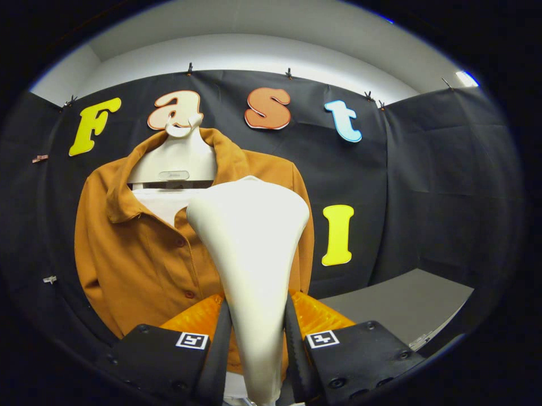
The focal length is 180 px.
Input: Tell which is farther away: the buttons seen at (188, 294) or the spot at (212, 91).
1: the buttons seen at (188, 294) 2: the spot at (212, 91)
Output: 2
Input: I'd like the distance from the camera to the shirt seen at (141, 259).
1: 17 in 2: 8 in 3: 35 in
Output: 2
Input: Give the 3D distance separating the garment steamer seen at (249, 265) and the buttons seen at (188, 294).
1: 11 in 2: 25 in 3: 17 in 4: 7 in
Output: 4
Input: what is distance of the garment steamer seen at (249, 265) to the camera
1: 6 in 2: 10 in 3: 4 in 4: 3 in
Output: 3
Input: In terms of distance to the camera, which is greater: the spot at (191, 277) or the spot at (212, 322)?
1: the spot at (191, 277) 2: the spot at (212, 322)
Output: 1
